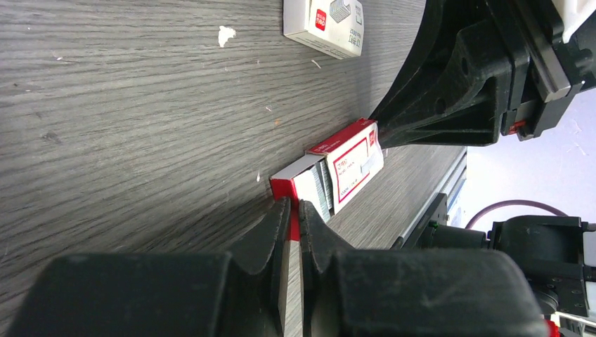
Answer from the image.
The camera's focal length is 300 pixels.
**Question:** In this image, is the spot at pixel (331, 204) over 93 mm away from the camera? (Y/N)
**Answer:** Y

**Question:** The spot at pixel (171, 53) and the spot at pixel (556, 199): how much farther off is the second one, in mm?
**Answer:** It's 427 mm farther away.

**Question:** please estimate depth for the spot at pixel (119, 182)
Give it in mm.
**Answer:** 94 mm.

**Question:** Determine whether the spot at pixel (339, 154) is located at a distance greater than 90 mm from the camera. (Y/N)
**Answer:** Y

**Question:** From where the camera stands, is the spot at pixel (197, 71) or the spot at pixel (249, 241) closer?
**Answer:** The spot at pixel (249, 241) is closest.

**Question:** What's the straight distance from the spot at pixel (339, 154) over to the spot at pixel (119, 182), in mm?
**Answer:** 110 mm

